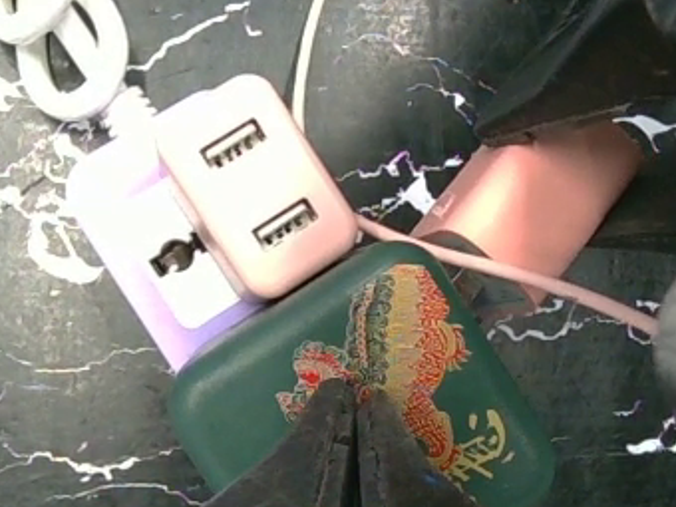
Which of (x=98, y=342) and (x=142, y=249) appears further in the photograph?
(x=98, y=342)

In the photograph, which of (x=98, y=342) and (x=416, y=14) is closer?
(x=98, y=342)

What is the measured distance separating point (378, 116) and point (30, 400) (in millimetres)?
123

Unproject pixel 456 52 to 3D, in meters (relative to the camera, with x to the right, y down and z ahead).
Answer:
(0.035, -0.058, 0.254)

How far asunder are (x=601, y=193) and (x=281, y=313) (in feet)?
0.25

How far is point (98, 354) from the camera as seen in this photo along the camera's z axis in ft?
0.76

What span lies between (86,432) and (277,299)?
9.1 cm

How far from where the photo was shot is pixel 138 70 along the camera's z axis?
0.24 meters

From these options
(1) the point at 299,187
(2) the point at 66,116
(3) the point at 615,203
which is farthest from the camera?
(2) the point at 66,116

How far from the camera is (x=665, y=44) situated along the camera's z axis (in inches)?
4.40

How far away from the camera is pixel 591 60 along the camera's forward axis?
0.438 feet

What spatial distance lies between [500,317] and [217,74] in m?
0.10

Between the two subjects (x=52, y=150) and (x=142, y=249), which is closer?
(x=142, y=249)

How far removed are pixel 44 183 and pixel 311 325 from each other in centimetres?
11.3

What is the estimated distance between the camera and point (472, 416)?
151 millimetres

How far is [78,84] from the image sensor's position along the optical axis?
0.23m

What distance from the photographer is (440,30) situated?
25.3 cm

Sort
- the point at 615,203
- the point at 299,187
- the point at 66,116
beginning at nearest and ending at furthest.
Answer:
1. the point at 299,187
2. the point at 615,203
3. the point at 66,116

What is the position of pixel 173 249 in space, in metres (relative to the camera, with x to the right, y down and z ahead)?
(-0.039, -0.001, 0.205)

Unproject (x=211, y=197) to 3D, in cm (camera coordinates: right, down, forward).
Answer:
(-2.4, -1.0, 16.3)

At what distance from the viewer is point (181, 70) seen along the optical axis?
239 millimetres

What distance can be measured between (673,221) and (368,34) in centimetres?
11.6

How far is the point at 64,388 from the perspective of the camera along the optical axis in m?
0.23
